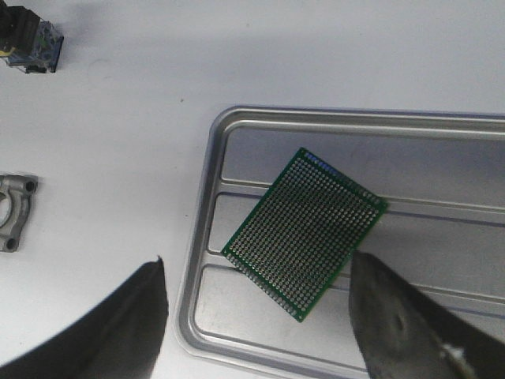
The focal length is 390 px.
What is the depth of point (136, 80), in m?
0.285
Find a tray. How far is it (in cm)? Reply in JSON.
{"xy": [435, 165], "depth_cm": 21.5}
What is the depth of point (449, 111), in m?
0.218
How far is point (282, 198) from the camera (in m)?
0.232
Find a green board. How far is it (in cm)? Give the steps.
Pixel: (304, 229)
Opposite edges: (260, 287), (346, 176)
Size in the image = sqrt((346 - 260)^2 + (287 - 176)^2) = 140 px
Real size: about 8.1 cm
Depth = focal length * real size / size in the image = 390 * 8.1 / 140 = 22.6 cm
